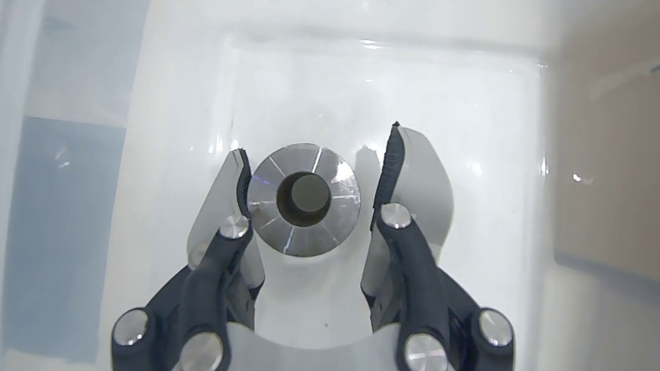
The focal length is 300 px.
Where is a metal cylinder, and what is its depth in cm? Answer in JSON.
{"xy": [304, 196], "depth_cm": 9.6}
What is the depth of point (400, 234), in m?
0.08
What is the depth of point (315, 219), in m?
0.10
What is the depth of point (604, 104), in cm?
12.0
